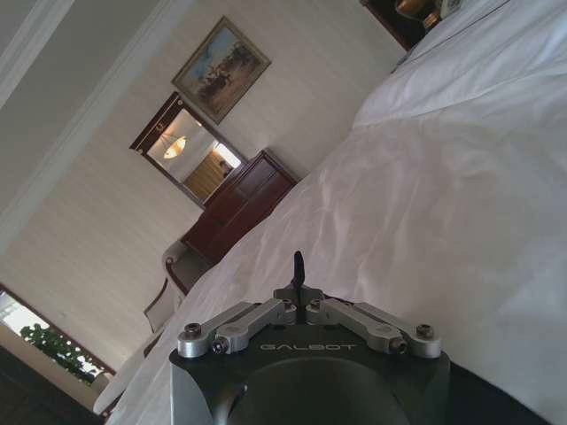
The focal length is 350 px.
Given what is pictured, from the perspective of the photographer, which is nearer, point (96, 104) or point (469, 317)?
point (469, 317)

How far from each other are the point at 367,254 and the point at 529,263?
0.224 metres

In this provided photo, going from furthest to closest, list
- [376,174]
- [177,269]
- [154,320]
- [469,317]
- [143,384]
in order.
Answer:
[154,320]
[177,269]
[143,384]
[376,174]
[469,317]

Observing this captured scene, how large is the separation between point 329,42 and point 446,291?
3.389 m

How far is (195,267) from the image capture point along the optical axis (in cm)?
330.2

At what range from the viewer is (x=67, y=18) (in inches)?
94.95

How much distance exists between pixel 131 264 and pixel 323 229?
3591mm

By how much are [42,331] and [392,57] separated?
5.145 metres

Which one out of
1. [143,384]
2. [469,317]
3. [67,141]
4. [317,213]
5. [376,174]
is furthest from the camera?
[67,141]

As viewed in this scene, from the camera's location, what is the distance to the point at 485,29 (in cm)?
58.9

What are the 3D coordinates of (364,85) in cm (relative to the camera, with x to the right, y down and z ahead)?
(80.2, -122.9, 328.2)

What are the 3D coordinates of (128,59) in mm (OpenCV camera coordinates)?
(-1449, -1482, 3288)

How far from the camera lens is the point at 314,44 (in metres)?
3.228

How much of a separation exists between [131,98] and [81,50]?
68.5 cm

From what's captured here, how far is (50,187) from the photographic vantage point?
3640mm

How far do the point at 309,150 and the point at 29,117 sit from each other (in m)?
2.442

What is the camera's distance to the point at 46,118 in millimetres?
3032

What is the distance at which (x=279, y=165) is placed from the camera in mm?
3076

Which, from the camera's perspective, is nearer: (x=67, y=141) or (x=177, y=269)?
(x=177, y=269)

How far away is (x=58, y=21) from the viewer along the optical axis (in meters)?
2.349

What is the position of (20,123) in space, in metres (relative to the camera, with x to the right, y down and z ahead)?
(-2.126, -0.751, 2.823)

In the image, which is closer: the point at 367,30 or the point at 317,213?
the point at 317,213

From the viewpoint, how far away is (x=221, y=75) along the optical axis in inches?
130.89
